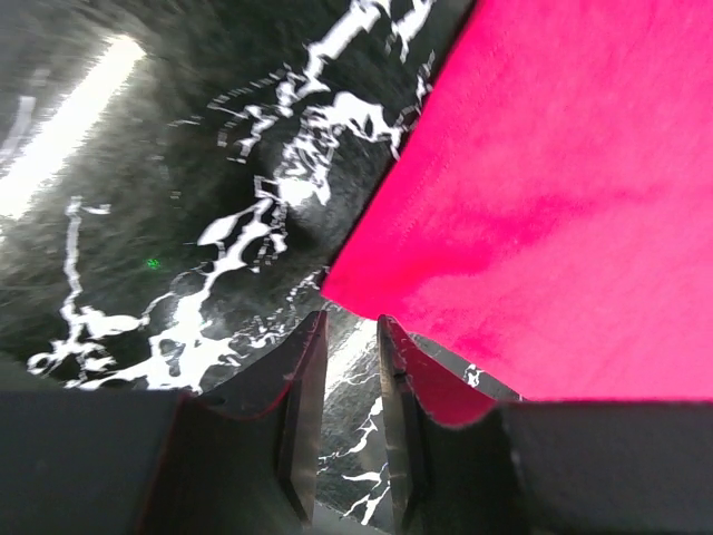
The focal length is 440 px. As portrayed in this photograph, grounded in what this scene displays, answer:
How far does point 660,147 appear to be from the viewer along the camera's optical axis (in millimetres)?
213

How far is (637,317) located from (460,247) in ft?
0.442

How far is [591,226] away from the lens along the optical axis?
0.715ft

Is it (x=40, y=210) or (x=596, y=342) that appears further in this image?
(x=596, y=342)

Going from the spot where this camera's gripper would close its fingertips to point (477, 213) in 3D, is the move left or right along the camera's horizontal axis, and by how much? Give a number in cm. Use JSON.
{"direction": "right", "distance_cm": 5.5}

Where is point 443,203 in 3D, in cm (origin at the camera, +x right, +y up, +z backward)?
(3.7, 2.9, -18.8)

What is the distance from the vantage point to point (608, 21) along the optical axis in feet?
0.596

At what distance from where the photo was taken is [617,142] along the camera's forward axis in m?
0.203

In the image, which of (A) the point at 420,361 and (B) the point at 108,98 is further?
(B) the point at 108,98

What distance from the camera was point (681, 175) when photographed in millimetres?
225

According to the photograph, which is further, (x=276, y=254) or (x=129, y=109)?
(x=276, y=254)

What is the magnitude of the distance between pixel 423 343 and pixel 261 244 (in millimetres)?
93

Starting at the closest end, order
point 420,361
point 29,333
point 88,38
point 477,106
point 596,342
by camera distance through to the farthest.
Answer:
point 420,361 → point 88,38 → point 29,333 → point 477,106 → point 596,342

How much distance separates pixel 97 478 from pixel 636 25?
9.52 inches

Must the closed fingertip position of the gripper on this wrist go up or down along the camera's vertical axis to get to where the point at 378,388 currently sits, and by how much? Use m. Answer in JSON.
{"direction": "down", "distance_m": 0.037}

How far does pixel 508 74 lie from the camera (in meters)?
0.176

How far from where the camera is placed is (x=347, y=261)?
0.183m

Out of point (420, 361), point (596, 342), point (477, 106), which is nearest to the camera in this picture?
point (420, 361)

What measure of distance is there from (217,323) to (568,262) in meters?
0.173

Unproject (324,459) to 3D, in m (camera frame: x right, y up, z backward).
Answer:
(-0.017, -0.094, -0.216)

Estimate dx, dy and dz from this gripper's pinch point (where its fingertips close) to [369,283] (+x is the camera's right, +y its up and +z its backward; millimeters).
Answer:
(7, 14, -40)

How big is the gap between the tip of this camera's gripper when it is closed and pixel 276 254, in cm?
4.6

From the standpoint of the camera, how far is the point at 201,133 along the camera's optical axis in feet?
0.488

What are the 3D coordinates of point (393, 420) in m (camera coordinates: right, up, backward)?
(0.009, -0.037, -0.108)

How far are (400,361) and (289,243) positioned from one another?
0.086 meters

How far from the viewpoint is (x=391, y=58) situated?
16.1 cm

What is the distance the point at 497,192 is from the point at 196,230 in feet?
0.421
